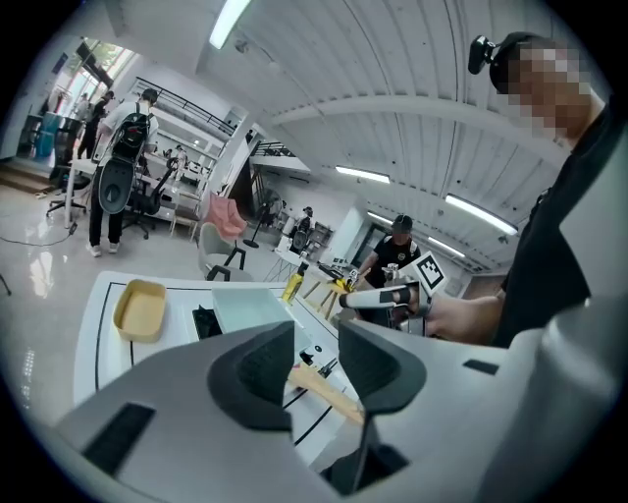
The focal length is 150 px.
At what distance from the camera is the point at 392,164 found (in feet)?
7.854

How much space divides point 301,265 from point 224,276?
64.0 cm

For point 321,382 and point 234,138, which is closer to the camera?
point 321,382

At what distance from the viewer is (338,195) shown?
15.279ft

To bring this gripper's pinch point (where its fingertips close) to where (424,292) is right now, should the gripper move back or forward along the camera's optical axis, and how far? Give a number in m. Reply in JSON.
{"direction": "forward", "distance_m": 0.097}

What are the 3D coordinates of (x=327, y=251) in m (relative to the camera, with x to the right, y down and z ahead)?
(0.396, 0.024, 4.681)

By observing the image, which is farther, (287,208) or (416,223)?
(287,208)

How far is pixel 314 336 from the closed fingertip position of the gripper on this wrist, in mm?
497

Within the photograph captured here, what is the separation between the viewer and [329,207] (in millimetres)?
4754

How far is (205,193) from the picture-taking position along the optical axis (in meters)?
2.239

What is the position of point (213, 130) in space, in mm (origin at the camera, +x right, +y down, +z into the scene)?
(-1754, -2082, 1840)

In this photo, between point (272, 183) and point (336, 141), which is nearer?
point (336, 141)

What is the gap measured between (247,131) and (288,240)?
8.628 ft

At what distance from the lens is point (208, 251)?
1037mm

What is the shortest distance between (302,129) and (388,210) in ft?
11.746

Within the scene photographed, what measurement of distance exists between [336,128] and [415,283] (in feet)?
9.858

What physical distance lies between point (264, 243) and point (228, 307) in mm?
3876

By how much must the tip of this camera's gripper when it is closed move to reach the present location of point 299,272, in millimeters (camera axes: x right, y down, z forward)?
(-70, 40, 499)

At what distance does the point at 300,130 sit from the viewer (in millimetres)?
2679

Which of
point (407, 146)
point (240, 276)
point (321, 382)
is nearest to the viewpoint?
point (321, 382)

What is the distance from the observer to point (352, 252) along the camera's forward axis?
5437 millimetres

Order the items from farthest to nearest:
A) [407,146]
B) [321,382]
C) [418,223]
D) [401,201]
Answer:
[418,223], [401,201], [407,146], [321,382]

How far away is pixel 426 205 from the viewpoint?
2961mm

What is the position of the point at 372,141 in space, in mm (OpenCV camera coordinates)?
(979, -1845, 2100)

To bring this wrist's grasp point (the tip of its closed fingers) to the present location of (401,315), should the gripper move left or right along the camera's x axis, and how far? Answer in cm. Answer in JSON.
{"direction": "right", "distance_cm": 15.2}

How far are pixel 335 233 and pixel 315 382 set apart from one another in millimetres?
4512

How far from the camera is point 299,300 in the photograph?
2.357ft
